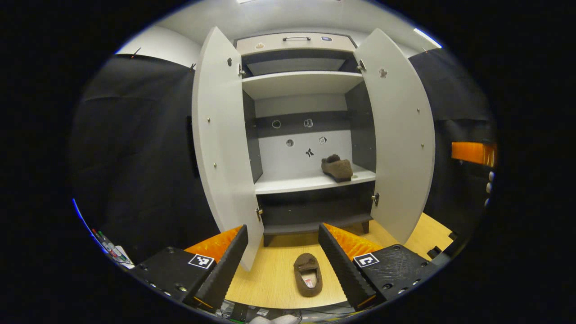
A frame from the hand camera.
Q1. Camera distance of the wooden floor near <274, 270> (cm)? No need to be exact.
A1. 40 centimeters

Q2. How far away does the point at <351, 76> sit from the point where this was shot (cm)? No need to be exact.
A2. 41 centimeters

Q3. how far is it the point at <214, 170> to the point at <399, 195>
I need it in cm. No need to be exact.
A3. 48 centimeters

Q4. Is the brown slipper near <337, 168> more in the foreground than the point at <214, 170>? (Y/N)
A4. N

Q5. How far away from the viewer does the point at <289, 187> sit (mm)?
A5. 498 millimeters

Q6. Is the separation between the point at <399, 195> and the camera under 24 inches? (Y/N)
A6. Y

